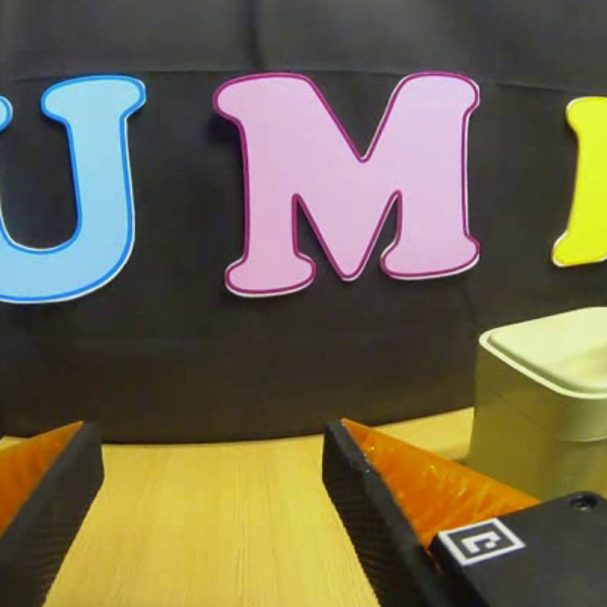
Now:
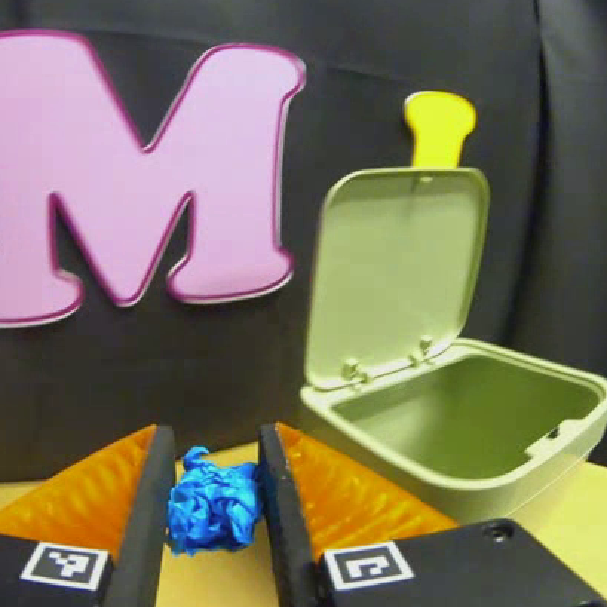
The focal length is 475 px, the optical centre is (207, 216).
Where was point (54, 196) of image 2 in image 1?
[295, 196]
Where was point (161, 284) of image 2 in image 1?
[375, 263]
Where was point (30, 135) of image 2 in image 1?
[276, 152]
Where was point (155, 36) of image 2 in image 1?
[360, 71]
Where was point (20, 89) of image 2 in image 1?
[265, 118]
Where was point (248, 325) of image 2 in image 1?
[441, 299]
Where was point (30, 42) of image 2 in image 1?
[270, 82]
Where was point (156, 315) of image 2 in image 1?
[369, 289]
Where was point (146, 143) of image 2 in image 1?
[362, 154]
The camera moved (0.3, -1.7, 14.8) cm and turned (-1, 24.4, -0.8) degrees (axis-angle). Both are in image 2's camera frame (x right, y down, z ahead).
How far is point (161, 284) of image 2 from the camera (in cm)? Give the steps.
Match in image 1: (375, 263)
Lens distortion: too large to triangulate
Depth ~ 47.5 cm
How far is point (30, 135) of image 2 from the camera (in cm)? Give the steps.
Match in image 1: (276, 152)
Lens distortion: too large to triangulate
Depth ~ 39.3 cm
